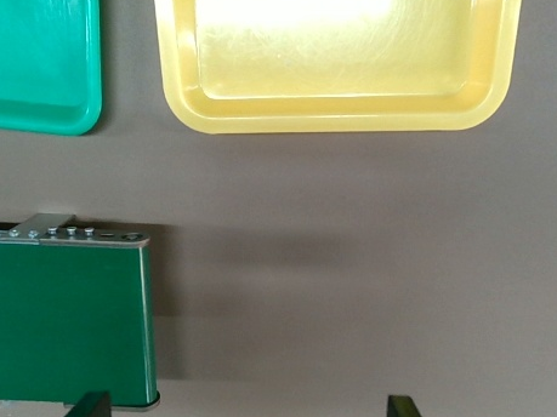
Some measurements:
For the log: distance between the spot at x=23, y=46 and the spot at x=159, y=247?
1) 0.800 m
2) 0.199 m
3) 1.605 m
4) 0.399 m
2
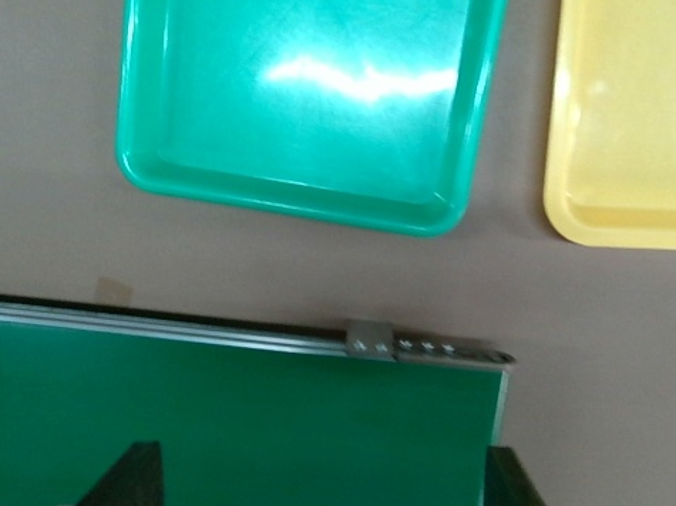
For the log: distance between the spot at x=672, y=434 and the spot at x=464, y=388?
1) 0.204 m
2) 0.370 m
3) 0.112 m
1
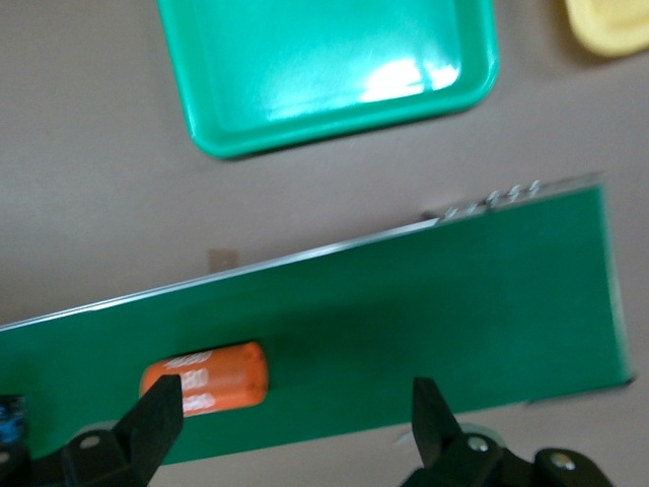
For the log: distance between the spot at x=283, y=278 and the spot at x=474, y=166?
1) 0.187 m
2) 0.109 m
1
